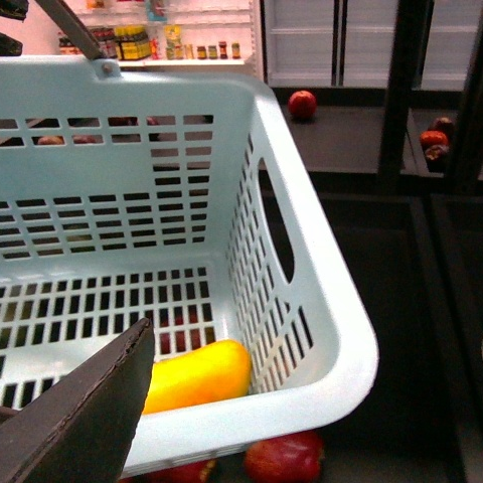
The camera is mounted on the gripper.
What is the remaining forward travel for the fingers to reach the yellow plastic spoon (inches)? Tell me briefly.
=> I can't see the yellow plastic spoon here.
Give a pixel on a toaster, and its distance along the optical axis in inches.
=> I don't see the toaster anywhere in the frame.
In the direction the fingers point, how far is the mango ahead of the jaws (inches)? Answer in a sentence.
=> Counting only the direction the gripper points, the mango is ahead of the jaw tips by 5.4 in.
